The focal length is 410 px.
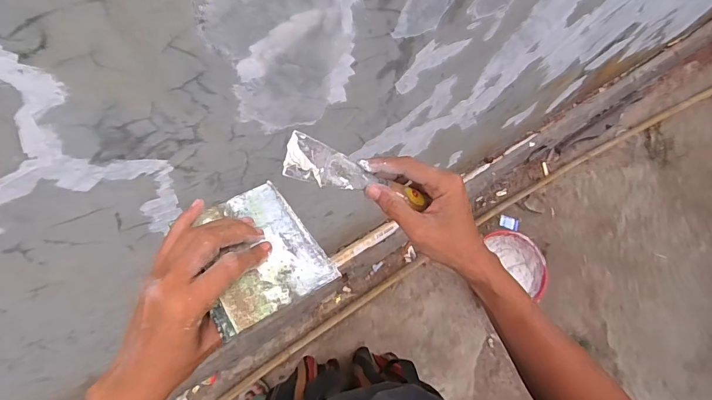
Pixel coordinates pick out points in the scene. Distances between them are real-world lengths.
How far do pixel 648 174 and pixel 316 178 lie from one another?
1731 mm

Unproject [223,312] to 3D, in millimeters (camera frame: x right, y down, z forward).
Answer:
(-89, 76, 274)

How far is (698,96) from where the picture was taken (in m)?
1.665

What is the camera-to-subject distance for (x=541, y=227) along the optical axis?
4.893 feet

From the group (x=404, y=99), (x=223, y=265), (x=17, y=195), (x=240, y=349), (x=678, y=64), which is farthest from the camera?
(x=678, y=64)

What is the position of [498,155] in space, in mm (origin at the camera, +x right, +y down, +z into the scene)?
(527, -166, 1504)

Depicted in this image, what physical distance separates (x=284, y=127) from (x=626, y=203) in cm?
152.4

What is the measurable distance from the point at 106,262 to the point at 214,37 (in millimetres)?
401

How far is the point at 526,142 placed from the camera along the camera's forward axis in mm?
1549

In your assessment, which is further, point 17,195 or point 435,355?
point 435,355

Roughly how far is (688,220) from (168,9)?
1.895 metres

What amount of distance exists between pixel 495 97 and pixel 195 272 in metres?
0.880

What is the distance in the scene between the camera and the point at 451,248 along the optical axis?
0.353 meters

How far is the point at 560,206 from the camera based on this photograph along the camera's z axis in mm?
1531

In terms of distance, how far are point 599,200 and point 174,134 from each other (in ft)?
5.203

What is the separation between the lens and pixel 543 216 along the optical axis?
149.4 cm

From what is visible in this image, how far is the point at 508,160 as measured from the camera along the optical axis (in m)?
1.544

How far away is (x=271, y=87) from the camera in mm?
481

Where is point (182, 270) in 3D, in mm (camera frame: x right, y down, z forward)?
(-116, 47, 271)

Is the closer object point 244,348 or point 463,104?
point 463,104

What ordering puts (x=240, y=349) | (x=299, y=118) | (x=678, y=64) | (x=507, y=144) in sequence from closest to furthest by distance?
(x=299, y=118)
(x=240, y=349)
(x=507, y=144)
(x=678, y=64)

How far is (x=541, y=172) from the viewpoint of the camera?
1.569 metres

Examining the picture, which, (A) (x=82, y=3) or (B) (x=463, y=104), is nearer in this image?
(A) (x=82, y=3)
